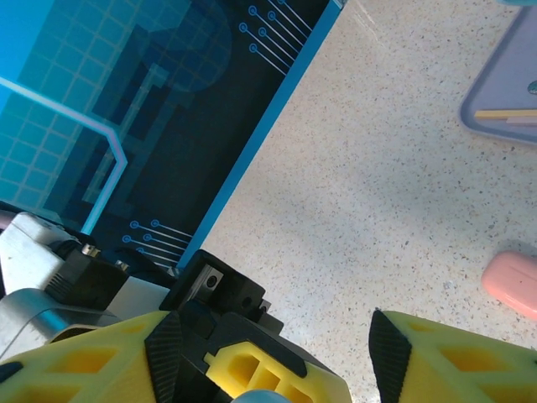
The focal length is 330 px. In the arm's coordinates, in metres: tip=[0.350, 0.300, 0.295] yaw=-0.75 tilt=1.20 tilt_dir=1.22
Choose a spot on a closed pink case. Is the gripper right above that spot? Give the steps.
Closed pink case: pixel (513, 285)
Where the gripper would land: (525, 382)
Gap right in the image ≈ 0.023 m (measured parallel to the ground, though from here the point appears left of the landing spot)
Gap up in the image ≈ 0.069 m
Image right, in the arm's axes = (cos(yaw), sin(yaw)) = (cos(-0.75), sin(-0.75)) = (0.732, -0.682)
Image up, in the arm's axes = (-sin(yaw), cos(yaw)) = (0.682, 0.732)
Move = gap right × image right + gap up × image up = 0.023 × (0.732, -0.682) + 0.069 × (0.682, 0.732) = (0.064, 0.035) m
New position = tip + move = (0.350, 0.300) + (0.064, 0.035) = (0.414, 0.335) m
Length of the move = √(0.064² + 0.035²) = 0.073 m
Lined up (within 0.02 m)? 0.073 ≥ 0.02, so no
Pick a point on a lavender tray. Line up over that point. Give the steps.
Lavender tray: pixel (503, 93)
Where the gripper would land: (525, 382)
Gap right in the image ≈ 0.083 m (measured parallel to the ground, though from here the point appears left of the landing spot)
Gap up in the image ≈ 0.269 m
Image right, in the arm's axes = (cos(yaw), sin(yaw)) = (cos(-0.75), sin(-0.75)) = (0.732, -0.682)
Image up, in the arm's axes = (-sin(yaw), cos(yaw)) = (0.682, 0.732)
Move = gap right × image right + gap up × image up = 0.083 × (0.732, -0.682) + 0.269 × (0.682, 0.732) = (0.244, 0.140) m
New position = tip + move = (0.350, 0.300) + (0.244, 0.140) = (0.594, 0.440) m
Length of the move = √(0.244² + 0.140²) = 0.281 m
Already lined up (within 0.02 m)? 0.281 ≥ 0.02, so no
